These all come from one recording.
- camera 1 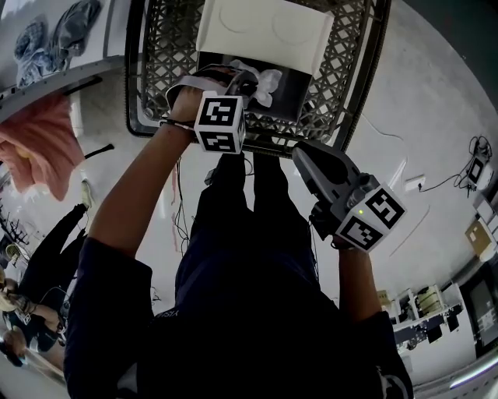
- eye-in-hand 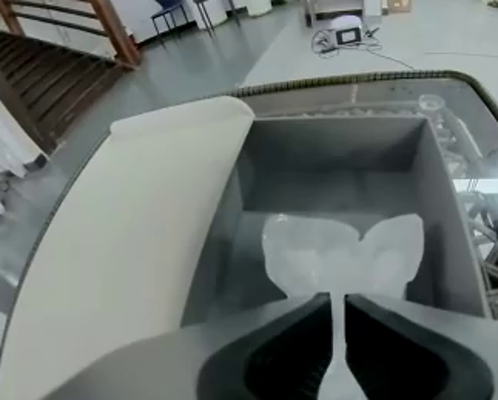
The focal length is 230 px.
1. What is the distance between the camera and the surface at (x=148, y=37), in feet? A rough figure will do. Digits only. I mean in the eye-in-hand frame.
10
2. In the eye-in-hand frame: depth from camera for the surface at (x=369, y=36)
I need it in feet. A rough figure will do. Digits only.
5
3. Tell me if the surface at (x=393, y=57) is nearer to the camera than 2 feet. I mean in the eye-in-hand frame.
no
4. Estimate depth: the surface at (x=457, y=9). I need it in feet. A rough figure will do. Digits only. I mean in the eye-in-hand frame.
5
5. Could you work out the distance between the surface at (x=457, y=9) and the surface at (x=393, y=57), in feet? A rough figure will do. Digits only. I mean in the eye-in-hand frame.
6
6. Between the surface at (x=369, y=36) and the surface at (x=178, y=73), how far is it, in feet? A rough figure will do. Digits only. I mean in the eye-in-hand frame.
6
